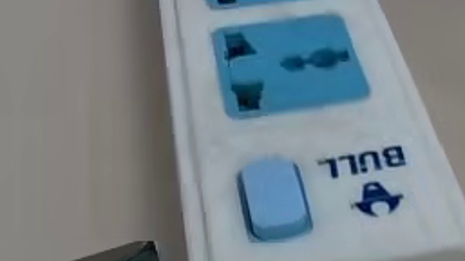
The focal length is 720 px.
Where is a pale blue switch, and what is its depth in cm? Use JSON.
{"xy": [268, 200], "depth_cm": 13.9}
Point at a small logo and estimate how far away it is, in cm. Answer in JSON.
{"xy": [375, 185], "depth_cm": 14.4}
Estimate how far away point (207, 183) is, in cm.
14.6
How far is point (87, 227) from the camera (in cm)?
18.6
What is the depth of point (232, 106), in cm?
15.9
